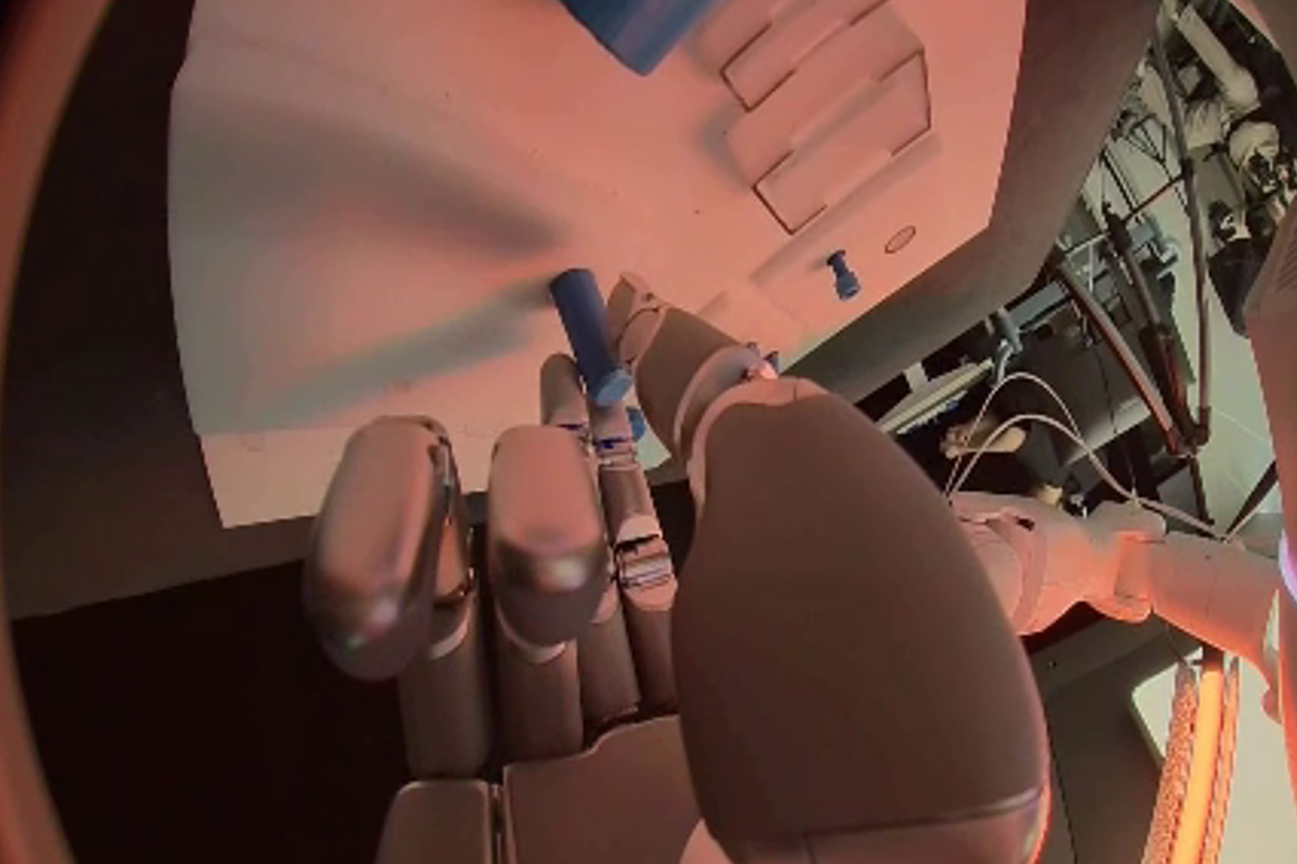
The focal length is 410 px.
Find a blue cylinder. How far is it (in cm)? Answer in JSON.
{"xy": [578, 297], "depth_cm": 12.9}
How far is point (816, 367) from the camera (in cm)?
41.1
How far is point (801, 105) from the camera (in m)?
0.104
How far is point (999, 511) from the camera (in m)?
0.320
